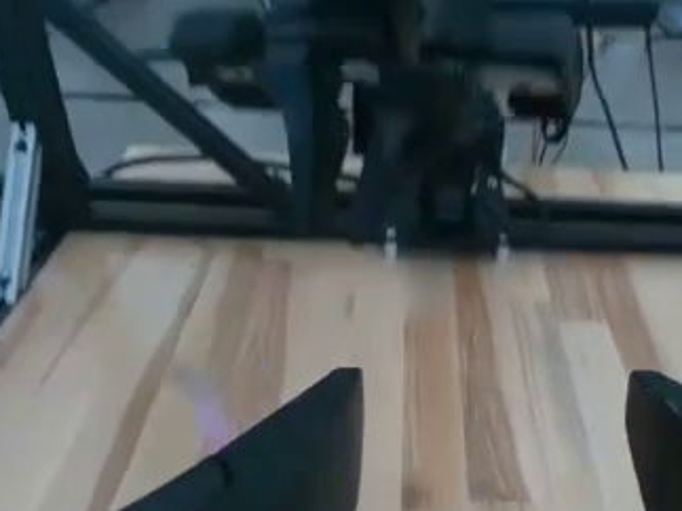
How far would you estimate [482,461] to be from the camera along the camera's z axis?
453mm

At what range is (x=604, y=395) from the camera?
0.50m

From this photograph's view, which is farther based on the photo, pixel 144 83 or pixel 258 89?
pixel 144 83

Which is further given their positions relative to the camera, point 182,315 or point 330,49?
point 182,315

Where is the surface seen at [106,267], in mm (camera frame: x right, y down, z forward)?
(-208, 11, 653)

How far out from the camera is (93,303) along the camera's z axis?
0.61 m

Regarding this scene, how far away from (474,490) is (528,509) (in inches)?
1.46

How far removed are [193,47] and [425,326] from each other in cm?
31.7

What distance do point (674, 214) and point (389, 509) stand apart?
46.2 cm

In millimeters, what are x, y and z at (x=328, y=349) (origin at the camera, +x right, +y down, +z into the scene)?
(-8, 75, 552)

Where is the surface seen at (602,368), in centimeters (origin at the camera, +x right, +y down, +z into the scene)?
(21.0, 9.1, 52.3)

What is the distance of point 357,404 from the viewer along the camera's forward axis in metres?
0.10

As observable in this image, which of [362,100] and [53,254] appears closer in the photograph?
[362,100]

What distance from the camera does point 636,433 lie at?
96mm

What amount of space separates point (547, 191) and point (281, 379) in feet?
1.26

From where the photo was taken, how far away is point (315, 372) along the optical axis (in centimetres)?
52.9

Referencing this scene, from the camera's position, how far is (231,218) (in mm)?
690

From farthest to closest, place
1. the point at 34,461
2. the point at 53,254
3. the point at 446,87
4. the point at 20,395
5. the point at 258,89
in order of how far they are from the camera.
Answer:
1. the point at 53,254
2. the point at 20,395
3. the point at 34,461
4. the point at 258,89
5. the point at 446,87

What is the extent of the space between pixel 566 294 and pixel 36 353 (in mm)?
441

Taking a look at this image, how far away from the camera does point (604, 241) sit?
657 millimetres

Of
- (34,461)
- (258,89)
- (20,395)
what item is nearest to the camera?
(258,89)

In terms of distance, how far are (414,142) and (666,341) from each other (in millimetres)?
363

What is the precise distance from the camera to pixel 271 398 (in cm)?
50.9
